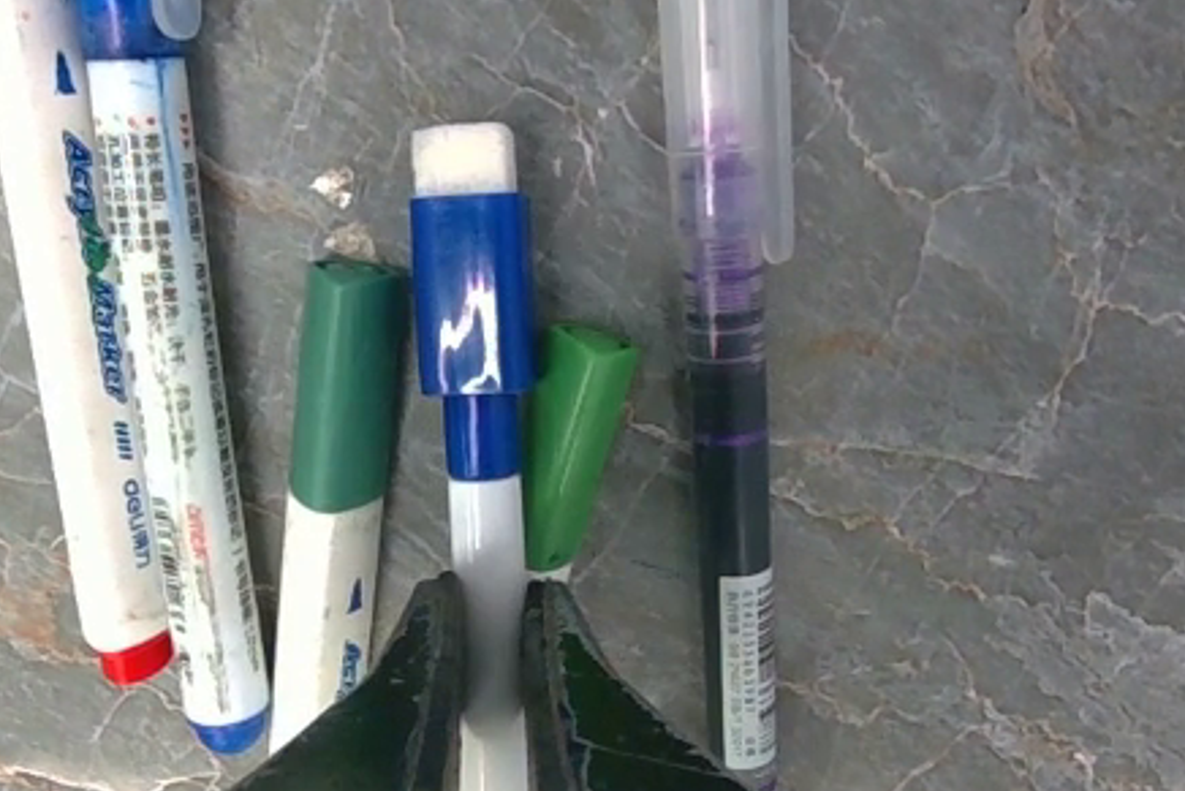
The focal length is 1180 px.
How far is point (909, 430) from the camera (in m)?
0.155
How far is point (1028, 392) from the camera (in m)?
0.153
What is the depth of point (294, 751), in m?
0.091
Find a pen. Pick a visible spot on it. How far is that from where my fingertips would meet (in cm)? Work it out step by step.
Where the fingertips would meet: pixel (497, 604), depth ~ 15.0 cm
Pen: pixel (14, 61), depth ~ 13.2 cm
Ahead = object depth - fingertip depth = 13.2 - 15.0 = -1.8 cm
Right of the fingertips ~ -5.5 cm
Down from the fingertips ~ -6.3 cm
Total distance = sqrt(ahead**2 + right**2 + down**2) = sqrt((-1.8)**2 + (-5.5)**2 + (-6.3)**2) = 8.6 cm
